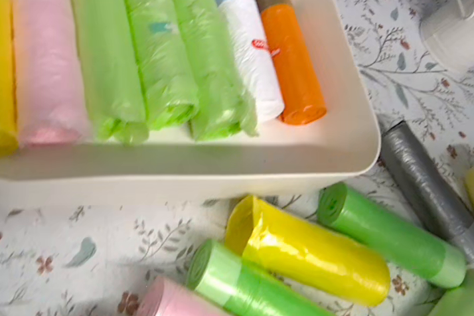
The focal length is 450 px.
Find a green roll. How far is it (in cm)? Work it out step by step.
Position in the image: (348, 212)
Endpoints: (321, 197), (464, 277)
Size in the image = √((464 − 321)² + (277 − 197)²) = 164 px
True size ≈ 15.3 cm
Depth = focal length × true size ÷ size in the image = 450 × 15.3 ÷ 164 = 42.0 cm
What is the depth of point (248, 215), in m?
0.375
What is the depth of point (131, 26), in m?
0.398
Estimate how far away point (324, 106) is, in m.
0.446
